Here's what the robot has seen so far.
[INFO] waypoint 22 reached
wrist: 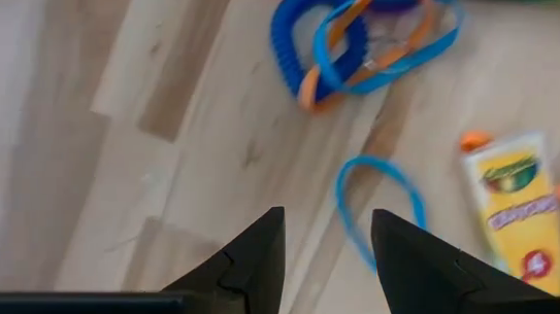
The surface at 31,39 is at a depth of 17.0 cm.
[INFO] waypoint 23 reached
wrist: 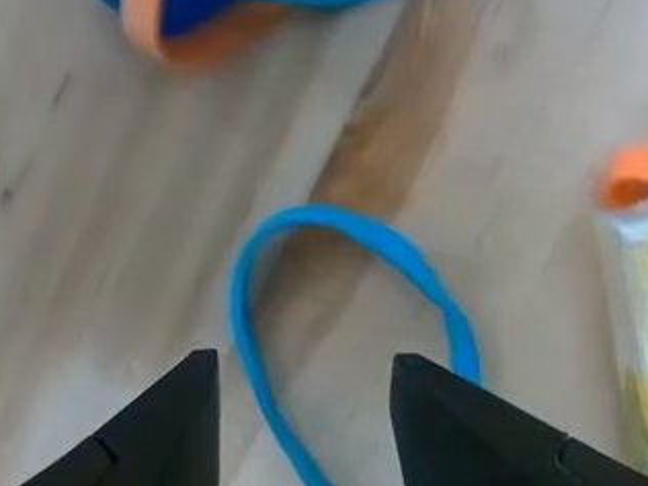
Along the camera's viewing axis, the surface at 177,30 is 10.3 cm out.
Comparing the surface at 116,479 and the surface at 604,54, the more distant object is the surface at 604,54.
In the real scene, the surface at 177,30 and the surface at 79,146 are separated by 2.6 cm, point to point.
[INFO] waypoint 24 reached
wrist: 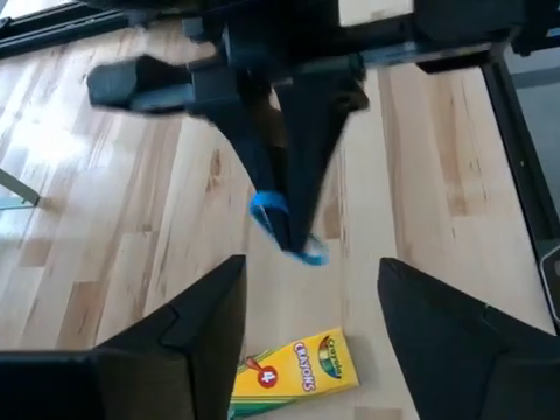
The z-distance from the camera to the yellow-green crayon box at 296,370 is 26.8 cm.
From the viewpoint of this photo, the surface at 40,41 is 60.4 cm away.
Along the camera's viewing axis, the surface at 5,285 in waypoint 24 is 39.6 cm out.
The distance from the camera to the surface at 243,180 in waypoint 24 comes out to 37.7 cm.
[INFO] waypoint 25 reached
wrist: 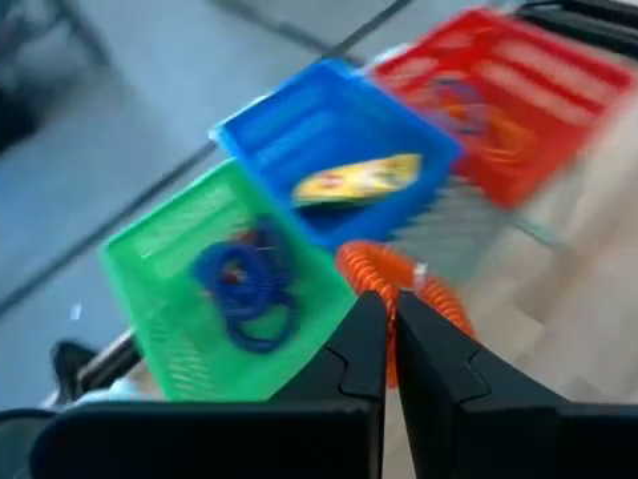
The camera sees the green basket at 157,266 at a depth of 32.5 cm.
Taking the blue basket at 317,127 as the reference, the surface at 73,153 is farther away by 190.6 cm.
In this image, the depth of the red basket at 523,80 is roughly 32.1 cm.
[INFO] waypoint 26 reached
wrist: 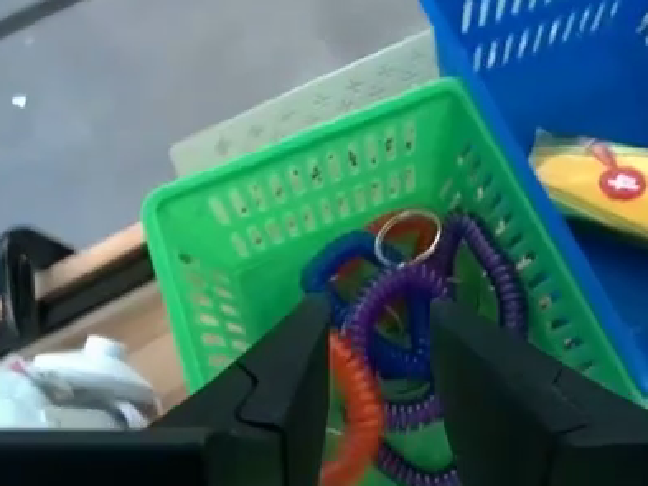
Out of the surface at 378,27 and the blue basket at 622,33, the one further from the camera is the surface at 378,27.
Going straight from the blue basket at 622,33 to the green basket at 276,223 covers 17.1 cm.
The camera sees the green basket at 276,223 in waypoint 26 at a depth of 19.9 cm.
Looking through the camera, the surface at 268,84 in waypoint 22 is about 16.8 cm away.
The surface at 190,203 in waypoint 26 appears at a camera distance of 17.3 cm.
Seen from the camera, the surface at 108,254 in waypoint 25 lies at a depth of 29.5 cm.
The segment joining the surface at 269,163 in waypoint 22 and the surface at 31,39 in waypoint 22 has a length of 13.1 cm.
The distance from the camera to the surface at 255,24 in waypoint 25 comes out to 253.9 cm.
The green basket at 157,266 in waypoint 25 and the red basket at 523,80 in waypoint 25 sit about 31.0 cm from each other.
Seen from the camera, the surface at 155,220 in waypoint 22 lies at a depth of 17.6 cm.
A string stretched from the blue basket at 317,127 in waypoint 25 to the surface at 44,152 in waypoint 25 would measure 249.0 cm.
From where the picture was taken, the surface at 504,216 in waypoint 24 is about 29.3 cm away.
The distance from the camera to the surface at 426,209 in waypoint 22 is 17.0 cm.
